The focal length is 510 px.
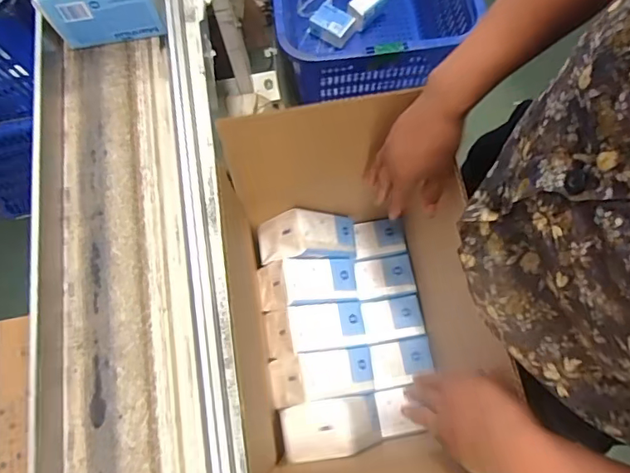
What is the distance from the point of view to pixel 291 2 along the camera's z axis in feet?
5.556

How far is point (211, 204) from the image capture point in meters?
0.549

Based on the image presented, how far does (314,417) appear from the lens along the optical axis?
0.648m

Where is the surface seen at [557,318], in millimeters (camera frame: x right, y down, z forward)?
(175, 59, 372)

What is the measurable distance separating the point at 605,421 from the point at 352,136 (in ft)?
1.238

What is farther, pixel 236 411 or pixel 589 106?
pixel 236 411

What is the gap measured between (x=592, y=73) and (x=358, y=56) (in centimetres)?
101.0

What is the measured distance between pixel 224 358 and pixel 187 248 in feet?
0.395

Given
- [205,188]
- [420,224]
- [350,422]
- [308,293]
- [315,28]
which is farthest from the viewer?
[315,28]

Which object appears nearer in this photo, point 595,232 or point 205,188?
point 595,232

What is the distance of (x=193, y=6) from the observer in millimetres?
631

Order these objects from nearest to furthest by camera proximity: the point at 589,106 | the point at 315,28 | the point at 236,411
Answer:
the point at 589,106, the point at 236,411, the point at 315,28

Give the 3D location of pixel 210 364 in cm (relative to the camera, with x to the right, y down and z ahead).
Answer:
(-10.5, 12.7, 51.2)

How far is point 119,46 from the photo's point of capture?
598 mm

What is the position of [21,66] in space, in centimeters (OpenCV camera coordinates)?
(-59.5, -34.3, 100.0)

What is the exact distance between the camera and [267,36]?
1.730 metres

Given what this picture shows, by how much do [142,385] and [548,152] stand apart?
1.354 feet

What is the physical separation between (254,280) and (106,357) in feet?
1.003

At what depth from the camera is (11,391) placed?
828mm

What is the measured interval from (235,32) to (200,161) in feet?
2.476

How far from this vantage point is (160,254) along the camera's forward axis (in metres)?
0.529

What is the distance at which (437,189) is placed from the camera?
541 mm

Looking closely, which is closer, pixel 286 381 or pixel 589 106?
pixel 589 106
